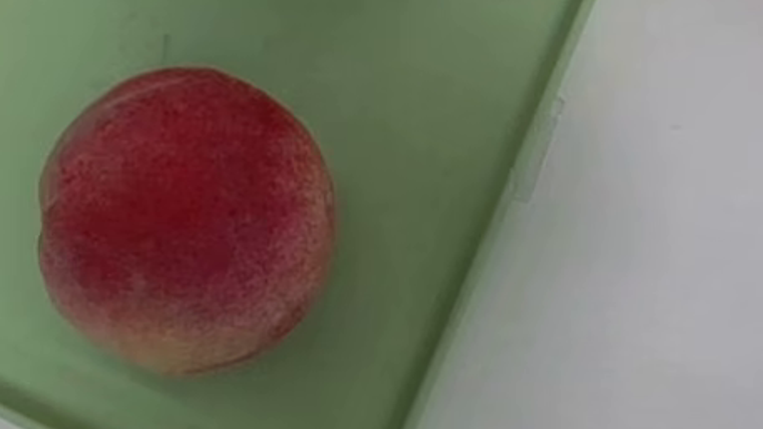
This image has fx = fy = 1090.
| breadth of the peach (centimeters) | 6.7 |
